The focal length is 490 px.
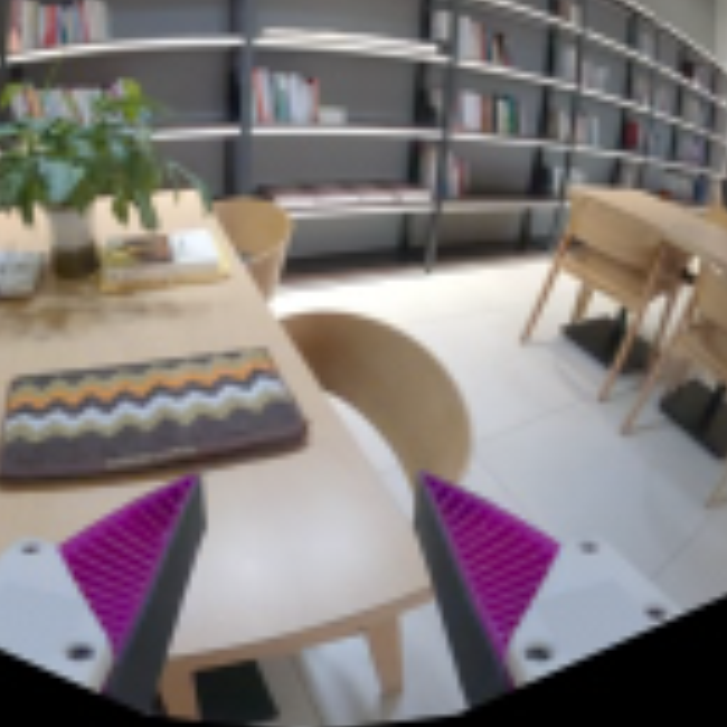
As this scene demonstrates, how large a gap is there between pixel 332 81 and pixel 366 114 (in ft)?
0.909

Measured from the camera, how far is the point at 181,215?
112.4 centimetres

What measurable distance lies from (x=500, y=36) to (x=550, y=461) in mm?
2224

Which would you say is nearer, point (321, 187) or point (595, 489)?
point (595, 489)

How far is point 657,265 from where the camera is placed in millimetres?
1617

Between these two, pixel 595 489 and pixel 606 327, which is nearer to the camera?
pixel 595 489

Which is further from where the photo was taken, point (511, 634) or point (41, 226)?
point (41, 226)

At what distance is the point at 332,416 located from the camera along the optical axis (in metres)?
0.568

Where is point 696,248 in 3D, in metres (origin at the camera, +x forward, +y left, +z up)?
(1.391, -1.194, 0.340)

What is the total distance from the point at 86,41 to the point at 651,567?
288.3 centimetres

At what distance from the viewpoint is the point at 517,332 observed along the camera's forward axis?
2354 millimetres

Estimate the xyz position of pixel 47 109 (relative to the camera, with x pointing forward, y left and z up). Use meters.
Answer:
(1.573, 1.353, 1.065)

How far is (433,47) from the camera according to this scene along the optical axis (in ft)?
6.795

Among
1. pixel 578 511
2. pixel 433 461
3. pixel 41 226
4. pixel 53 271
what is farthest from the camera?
pixel 578 511

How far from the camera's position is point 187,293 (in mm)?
772

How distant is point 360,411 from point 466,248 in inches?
101.42

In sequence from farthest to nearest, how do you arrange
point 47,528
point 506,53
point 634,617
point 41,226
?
point 506,53
point 41,226
point 47,528
point 634,617

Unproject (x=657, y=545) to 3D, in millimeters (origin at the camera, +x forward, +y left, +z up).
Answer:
(1278, -961, -623)

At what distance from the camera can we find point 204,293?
0.779m

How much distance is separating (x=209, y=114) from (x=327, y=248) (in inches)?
40.81

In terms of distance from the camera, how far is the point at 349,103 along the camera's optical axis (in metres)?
2.337

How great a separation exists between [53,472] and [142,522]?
38.0 centimetres

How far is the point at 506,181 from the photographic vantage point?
3.103 meters
